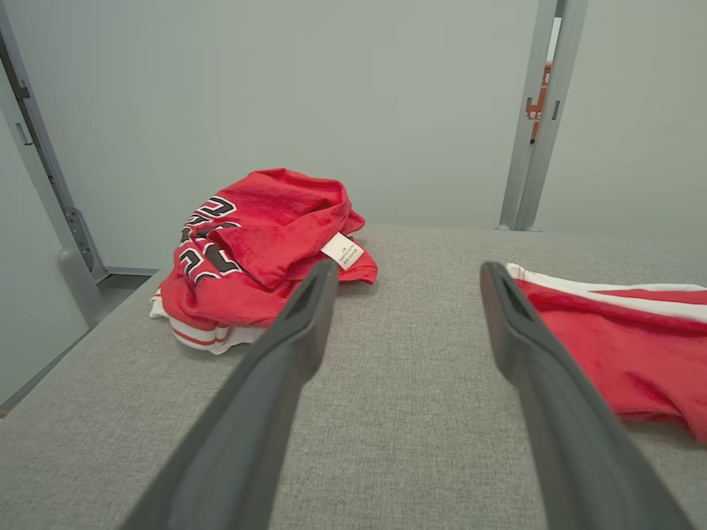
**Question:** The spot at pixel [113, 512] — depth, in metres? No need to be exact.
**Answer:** 0.20 m

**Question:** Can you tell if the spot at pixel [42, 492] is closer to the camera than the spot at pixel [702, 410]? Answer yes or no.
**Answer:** no

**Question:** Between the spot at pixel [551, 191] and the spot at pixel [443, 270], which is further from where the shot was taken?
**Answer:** the spot at pixel [551, 191]

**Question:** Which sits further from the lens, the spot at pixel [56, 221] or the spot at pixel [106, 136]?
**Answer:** the spot at pixel [106, 136]

